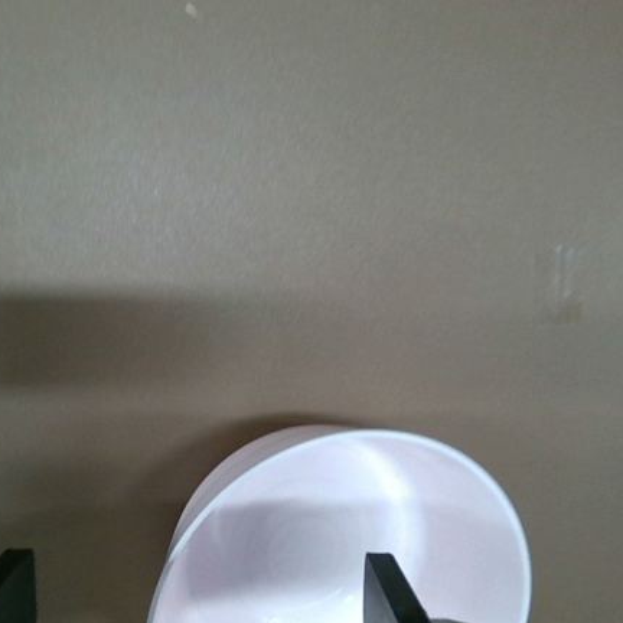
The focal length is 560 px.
**Question:** Does the white bowl at 255,612 lie closer than 2 cm to the tips of the claw? (yes/no)
**Answer:** No.

